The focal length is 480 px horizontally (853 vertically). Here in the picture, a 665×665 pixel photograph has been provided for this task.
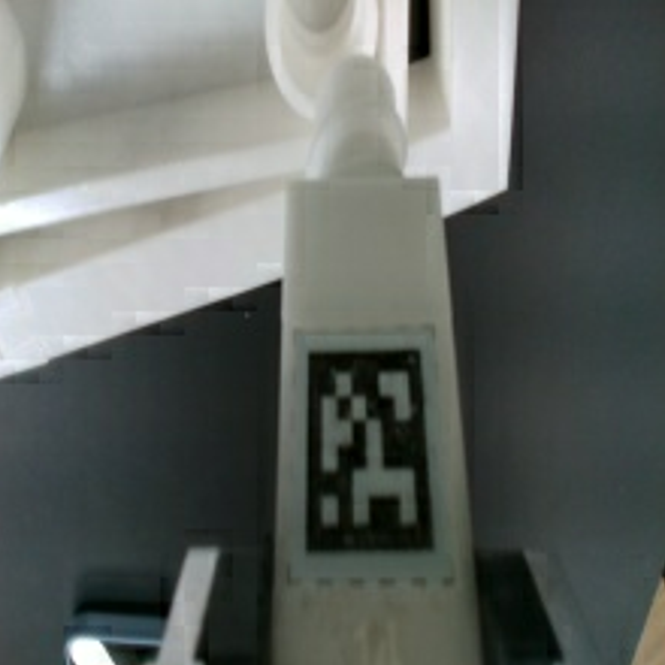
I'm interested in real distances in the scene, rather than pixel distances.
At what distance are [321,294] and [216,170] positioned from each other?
0.09 m

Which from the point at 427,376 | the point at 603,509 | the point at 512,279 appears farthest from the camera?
the point at 603,509

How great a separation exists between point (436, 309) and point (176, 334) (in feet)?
0.56

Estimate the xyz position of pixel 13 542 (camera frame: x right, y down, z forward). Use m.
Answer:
(-0.179, 0.067, 0.270)

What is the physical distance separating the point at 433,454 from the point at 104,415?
0.21 metres

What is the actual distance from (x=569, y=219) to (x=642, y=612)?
0.855 ft

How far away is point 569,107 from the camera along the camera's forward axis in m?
0.19

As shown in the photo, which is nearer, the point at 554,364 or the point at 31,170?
the point at 31,170

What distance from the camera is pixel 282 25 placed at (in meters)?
0.15

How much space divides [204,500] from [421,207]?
218 millimetres

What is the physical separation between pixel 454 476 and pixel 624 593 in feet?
1.20

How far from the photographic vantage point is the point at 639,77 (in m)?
0.19

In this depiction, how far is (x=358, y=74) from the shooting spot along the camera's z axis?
3.99 inches

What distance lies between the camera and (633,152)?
205mm

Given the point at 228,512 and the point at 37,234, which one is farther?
the point at 228,512

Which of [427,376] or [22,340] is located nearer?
[427,376]

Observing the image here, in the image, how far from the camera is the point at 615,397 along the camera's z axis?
0.876 ft

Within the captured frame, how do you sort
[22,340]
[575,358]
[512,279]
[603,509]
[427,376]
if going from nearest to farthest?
[427,376]
[22,340]
[512,279]
[575,358]
[603,509]

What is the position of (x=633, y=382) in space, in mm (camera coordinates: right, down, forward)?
(166, 15, 263)

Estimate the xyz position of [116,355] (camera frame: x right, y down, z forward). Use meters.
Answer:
(-0.101, 0.006, 0.224)

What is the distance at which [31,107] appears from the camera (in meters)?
0.17

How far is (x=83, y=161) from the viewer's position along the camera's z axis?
15.7cm

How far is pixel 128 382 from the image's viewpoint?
0.758ft
